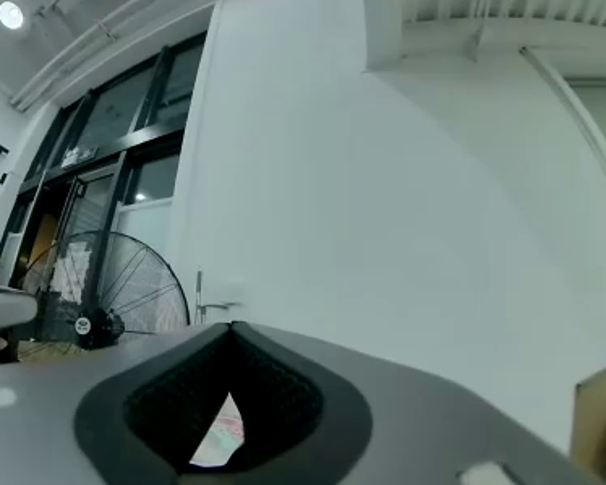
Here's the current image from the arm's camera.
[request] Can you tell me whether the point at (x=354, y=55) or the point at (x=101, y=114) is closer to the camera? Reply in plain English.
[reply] Looks like the point at (x=354, y=55).
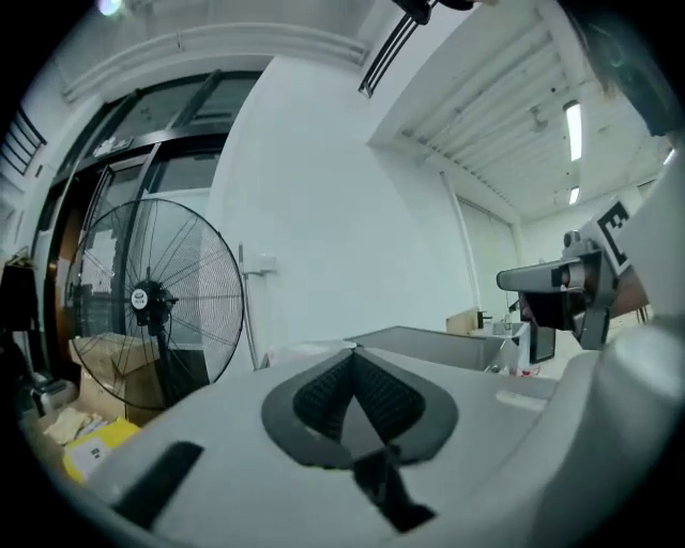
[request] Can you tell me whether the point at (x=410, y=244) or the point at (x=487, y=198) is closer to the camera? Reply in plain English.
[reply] Looks like the point at (x=410, y=244).
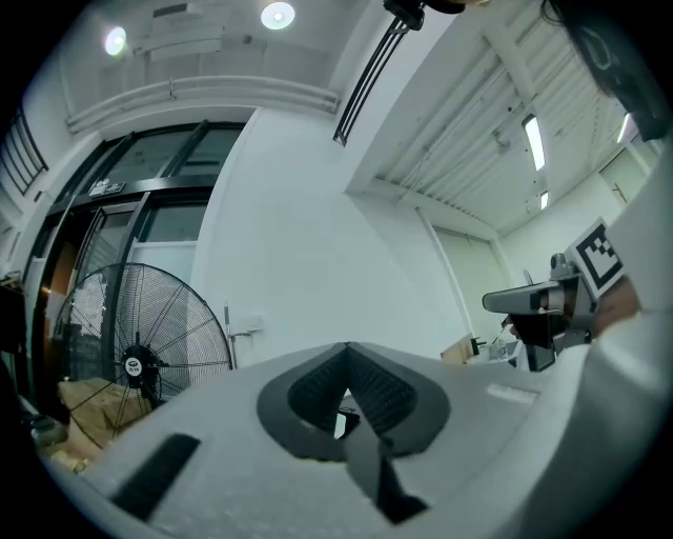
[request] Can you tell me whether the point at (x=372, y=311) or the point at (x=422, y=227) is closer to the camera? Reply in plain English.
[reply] Looks like the point at (x=372, y=311).
